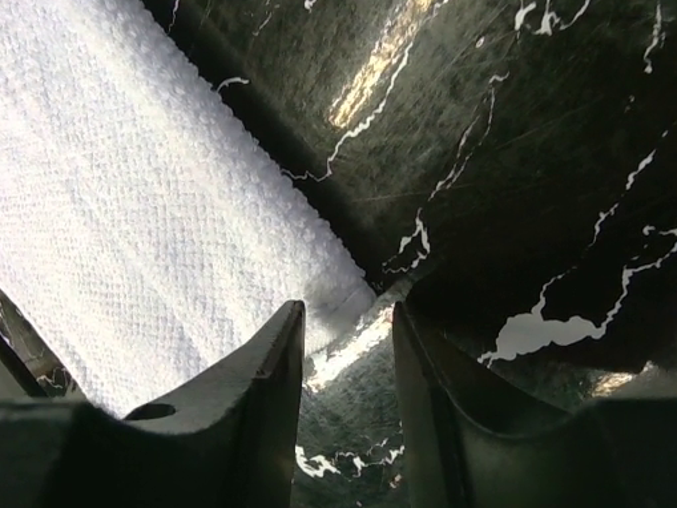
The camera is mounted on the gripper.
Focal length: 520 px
The depth of point (x=253, y=448) is 7.2 centimeters.
The real-world distance between point (x=241, y=12) and point (x=534, y=310) is approximately 11.0 centimeters.
Point (x=645, y=44) and point (x=315, y=347) sit about 12.8 centimeters from each other.
